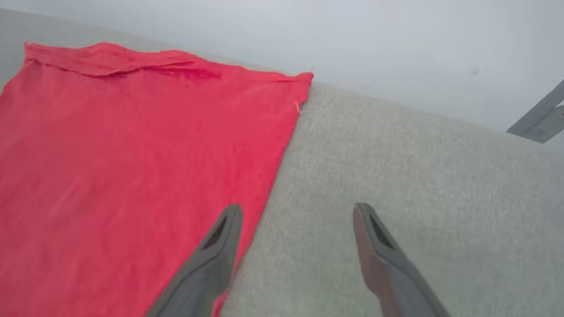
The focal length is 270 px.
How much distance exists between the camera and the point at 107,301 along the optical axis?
0.705 feet

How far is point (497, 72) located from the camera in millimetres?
344

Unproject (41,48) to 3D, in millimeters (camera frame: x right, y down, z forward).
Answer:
(-339, -155, 382)

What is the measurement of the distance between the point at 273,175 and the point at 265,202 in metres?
0.027

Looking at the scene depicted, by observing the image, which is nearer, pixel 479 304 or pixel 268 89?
pixel 479 304

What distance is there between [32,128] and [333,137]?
342mm

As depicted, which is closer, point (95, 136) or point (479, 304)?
point (479, 304)

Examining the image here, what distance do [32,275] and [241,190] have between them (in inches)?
7.44

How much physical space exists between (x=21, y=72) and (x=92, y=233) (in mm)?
289

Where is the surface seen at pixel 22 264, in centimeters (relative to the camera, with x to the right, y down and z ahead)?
(-22.5, 9.2, 23.2)

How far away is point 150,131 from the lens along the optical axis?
30.0 cm

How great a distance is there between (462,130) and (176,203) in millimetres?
299

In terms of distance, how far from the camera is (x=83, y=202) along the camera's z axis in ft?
0.852

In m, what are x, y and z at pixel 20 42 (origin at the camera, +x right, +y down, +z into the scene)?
(-0.394, -0.175, 0.405)

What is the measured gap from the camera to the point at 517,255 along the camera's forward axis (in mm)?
223

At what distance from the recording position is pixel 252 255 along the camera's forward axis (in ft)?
0.765

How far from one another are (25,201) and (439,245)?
0.389 meters

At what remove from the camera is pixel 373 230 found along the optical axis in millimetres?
91

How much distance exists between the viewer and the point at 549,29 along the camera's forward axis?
0.280 m

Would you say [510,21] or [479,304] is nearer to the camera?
[479,304]

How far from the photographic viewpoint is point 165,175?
27.2 cm
